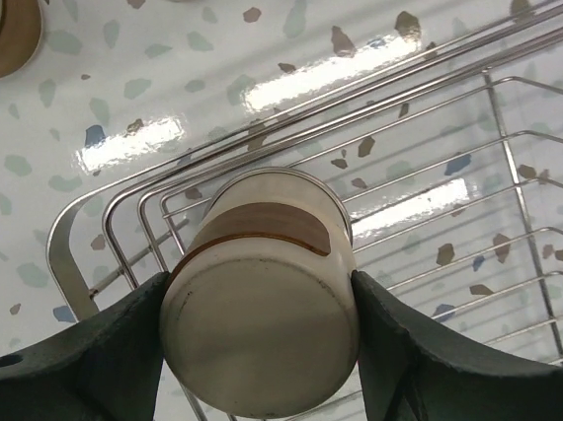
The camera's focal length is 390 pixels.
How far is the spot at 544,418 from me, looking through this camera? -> Around 1.7 inches
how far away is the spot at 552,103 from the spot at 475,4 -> Around 3.1 inches
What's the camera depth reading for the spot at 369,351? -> Around 4.3 inches
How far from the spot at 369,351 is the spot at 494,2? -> Around 9.0 inches
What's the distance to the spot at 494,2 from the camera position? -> Around 9.0 inches
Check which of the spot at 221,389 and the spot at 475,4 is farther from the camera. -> The spot at 475,4
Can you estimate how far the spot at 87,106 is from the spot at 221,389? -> Around 7.2 inches
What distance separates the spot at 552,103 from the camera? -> Around 9.5 inches
